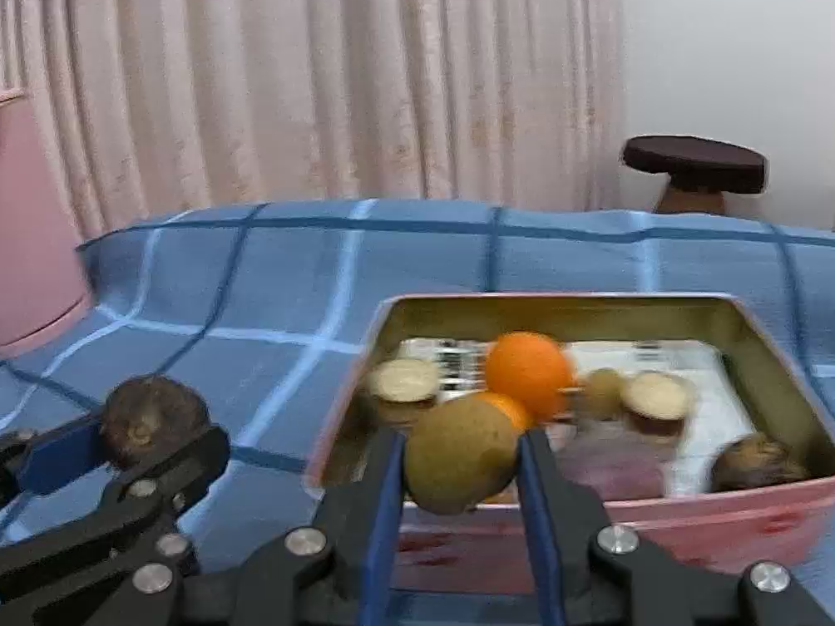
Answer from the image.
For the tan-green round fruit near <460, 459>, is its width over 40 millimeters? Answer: No
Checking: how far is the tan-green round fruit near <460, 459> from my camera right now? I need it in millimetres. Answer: Around 107 millimeters
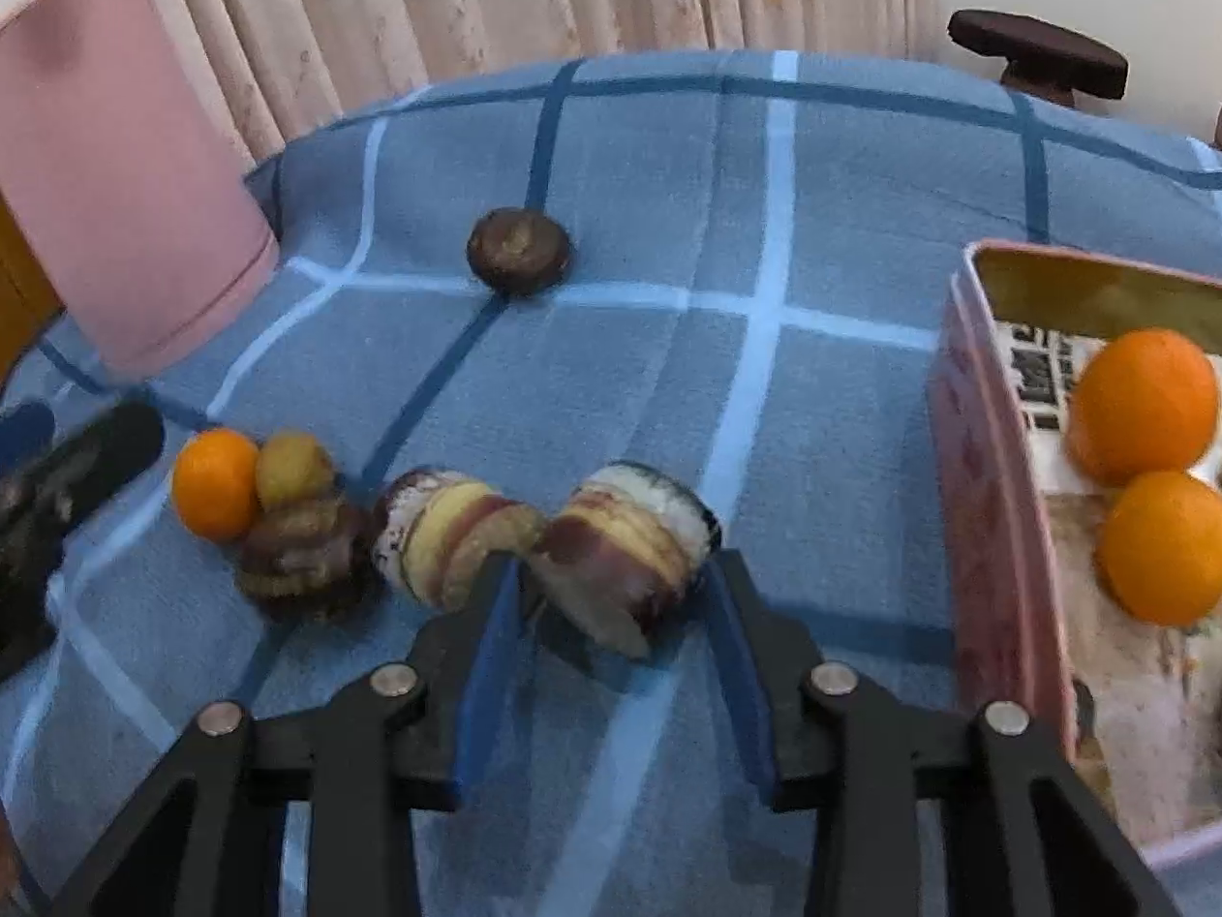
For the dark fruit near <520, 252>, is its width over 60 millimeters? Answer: No
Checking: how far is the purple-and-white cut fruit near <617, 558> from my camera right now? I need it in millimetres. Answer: Around 110 millimeters
